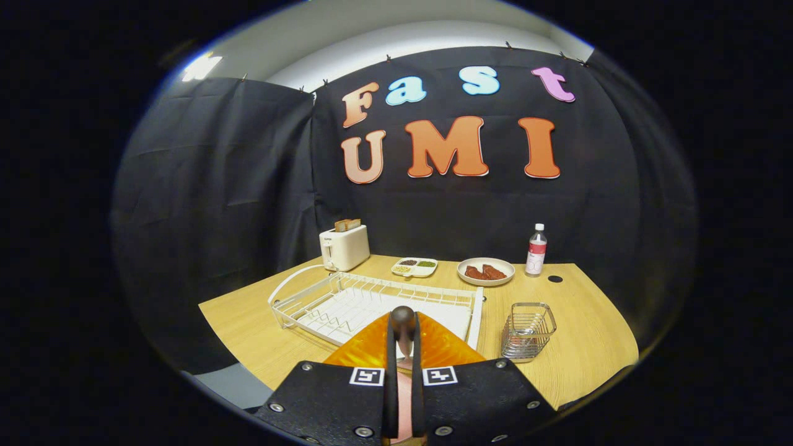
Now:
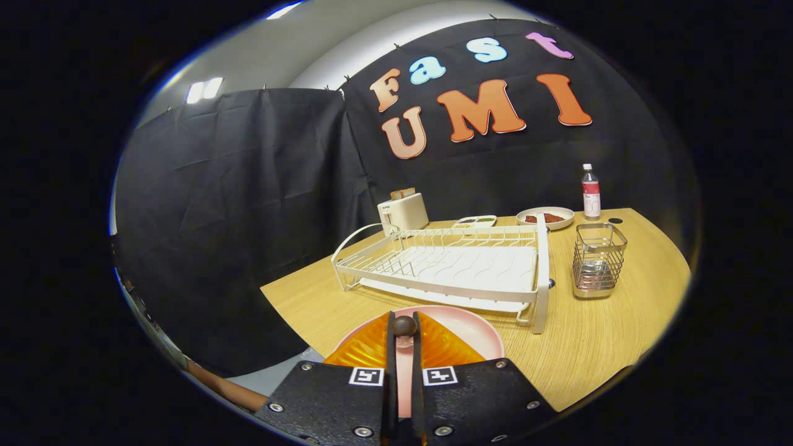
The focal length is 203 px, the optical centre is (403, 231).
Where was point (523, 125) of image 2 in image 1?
[485, 171]
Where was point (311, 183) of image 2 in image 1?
[257, 193]
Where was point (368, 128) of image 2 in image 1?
[328, 142]
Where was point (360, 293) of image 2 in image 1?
[297, 334]
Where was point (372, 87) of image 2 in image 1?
[345, 97]
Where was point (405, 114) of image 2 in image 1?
[368, 136]
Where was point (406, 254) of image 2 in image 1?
[343, 302]
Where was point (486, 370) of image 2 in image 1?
on the gripper
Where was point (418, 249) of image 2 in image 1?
[355, 295]
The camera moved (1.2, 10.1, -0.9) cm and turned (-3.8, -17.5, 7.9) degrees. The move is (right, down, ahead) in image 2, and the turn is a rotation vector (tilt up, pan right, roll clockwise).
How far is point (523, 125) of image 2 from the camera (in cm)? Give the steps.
Match in image 1: (485, 171)
Lens distortion: too large to triangulate
Depth ≈ 57.0 cm
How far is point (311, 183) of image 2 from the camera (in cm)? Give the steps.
Match in image 1: (257, 193)
Lens distortion: too large to triangulate
Depth ≈ 100.2 cm
